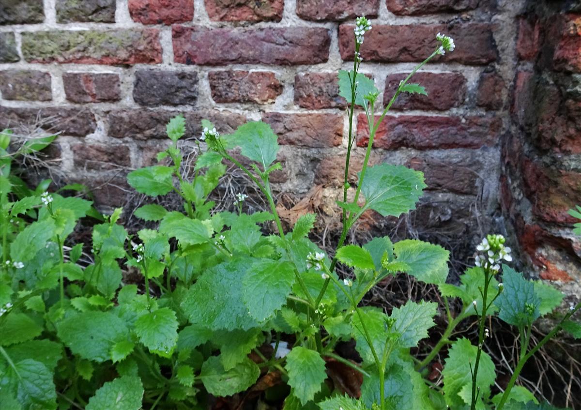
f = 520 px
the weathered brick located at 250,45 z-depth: 76.4 centimetres
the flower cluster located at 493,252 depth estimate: 40.2 centimetres
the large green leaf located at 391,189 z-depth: 54.1 centimetres
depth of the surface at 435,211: 78.0 centimetres
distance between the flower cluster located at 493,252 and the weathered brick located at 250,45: 50.0 centimetres
